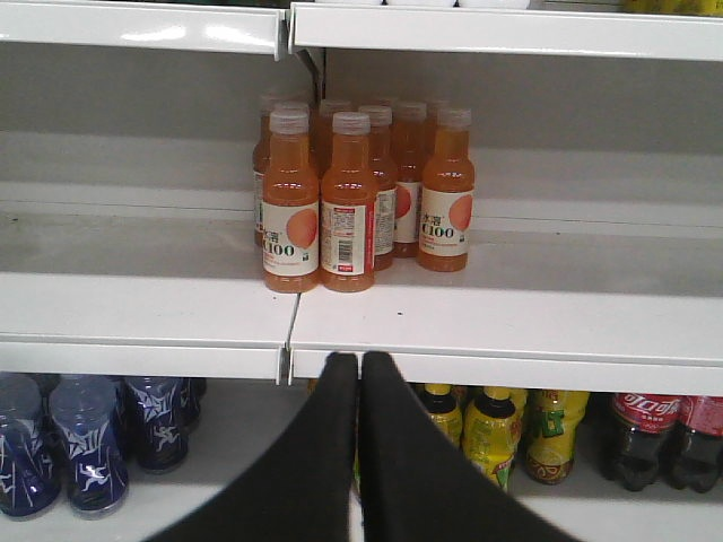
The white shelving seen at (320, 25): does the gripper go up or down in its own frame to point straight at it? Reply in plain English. Shift up.
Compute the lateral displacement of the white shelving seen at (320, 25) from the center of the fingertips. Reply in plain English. About 2.5 centimetres to the left.
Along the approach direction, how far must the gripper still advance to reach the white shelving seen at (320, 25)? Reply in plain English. Around 34.8 centimetres forward.
